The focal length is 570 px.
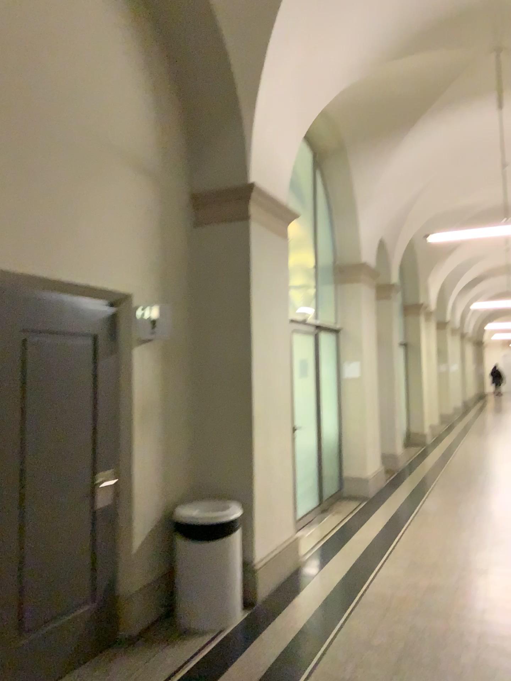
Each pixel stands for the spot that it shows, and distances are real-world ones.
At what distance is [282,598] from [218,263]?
8.42 ft

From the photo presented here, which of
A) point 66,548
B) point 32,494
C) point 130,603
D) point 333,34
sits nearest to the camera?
point 32,494

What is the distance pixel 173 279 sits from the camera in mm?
4246

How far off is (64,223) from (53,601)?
2.07 m

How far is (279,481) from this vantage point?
4746 mm

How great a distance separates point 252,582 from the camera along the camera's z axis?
4133mm

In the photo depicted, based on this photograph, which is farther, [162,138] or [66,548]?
[162,138]

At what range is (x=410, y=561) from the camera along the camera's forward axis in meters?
4.88

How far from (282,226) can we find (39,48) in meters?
2.39

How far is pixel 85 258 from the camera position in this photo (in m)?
3.32

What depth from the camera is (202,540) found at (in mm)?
3631

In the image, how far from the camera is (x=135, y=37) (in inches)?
151

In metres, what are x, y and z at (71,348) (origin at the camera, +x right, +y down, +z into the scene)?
(-1.06, 0.09, 3.29)

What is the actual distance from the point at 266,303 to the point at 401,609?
2426 mm

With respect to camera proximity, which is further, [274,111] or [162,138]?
[274,111]

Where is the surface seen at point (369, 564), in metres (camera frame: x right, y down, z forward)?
(1.00, 1.99, 4.88)

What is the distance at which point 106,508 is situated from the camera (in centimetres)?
350

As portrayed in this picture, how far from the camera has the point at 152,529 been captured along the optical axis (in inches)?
148

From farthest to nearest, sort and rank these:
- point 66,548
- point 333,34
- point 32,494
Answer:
point 333,34 → point 66,548 → point 32,494

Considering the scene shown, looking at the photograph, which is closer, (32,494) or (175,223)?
(32,494)

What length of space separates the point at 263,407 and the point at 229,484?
0.64 meters

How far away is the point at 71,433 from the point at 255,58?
9.42 ft

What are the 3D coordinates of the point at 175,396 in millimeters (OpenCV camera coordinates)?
(-582, 468, 4188)
